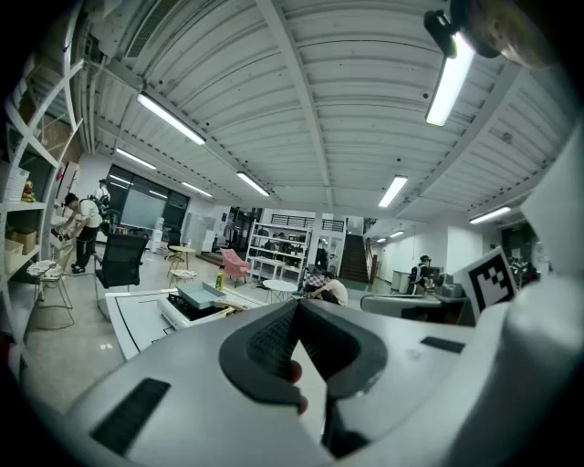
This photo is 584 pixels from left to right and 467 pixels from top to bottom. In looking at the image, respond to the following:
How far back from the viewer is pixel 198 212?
4633 mm

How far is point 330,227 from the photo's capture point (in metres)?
4.668

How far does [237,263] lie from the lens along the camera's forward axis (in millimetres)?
3451

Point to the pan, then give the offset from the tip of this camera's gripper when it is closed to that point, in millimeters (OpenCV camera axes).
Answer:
[203,295], offset (-453, 256, 461)

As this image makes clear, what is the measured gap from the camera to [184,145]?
2.258 metres

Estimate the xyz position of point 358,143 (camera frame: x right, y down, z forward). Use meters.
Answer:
(0.969, -1.340, 1.762)

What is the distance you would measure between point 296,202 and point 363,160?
285.6 centimetres

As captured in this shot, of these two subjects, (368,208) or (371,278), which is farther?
(371,278)

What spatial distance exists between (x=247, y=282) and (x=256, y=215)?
2.709 m

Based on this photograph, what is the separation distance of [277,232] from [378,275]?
4.843 m

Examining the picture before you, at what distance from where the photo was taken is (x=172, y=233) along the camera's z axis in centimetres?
376.1

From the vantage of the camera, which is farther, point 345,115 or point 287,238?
point 287,238

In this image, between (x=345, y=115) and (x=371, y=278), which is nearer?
(x=345, y=115)

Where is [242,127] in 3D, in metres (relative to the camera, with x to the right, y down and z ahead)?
(-0.827, -1.688, 1.822)

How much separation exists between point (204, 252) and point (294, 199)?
4.245m

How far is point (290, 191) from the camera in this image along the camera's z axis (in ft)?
13.226

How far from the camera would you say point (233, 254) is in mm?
3611

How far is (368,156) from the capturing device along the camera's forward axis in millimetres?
1958
